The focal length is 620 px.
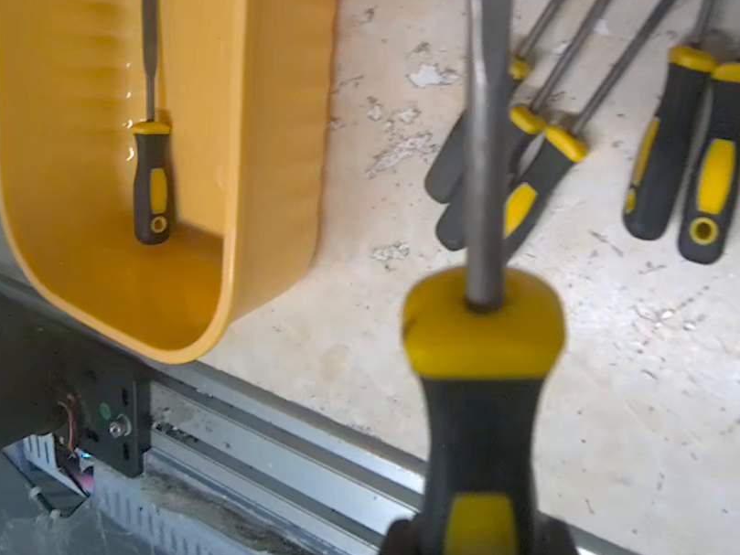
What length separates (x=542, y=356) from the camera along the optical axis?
0.068 metres

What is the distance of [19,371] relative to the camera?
1.335 feet

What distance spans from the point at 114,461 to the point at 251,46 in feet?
0.931

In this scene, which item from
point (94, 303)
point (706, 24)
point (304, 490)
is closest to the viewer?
point (706, 24)

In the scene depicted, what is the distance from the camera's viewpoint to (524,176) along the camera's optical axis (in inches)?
8.61

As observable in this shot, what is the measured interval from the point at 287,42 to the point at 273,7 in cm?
1.5

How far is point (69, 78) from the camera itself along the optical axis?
0.329 metres

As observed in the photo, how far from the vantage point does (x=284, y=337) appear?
31.6 cm

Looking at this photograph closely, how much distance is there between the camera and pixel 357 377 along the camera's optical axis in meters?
0.298

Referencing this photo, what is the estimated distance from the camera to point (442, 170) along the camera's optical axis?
0.239 meters

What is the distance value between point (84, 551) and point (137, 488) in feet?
0.289

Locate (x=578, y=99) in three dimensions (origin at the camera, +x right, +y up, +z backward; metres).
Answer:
(0.074, 0.059, -0.204)

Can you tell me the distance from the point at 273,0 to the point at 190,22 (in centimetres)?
8.7

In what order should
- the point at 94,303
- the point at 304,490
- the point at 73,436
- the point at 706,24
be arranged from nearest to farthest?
the point at 706,24 < the point at 94,303 < the point at 304,490 < the point at 73,436

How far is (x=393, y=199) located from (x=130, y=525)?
11.24 inches

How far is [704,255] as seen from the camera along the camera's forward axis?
0.192 meters

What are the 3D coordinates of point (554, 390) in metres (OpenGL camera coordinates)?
(0.075, -0.041, -0.243)

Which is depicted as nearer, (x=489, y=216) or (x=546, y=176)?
(x=489, y=216)

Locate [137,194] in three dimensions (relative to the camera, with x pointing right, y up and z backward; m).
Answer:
(-0.114, 0.041, -0.324)

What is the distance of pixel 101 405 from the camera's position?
399 millimetres

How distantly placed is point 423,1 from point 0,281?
362 millimetres

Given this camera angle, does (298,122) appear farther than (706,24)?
Yes

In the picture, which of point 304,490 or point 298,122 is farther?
point 304,490
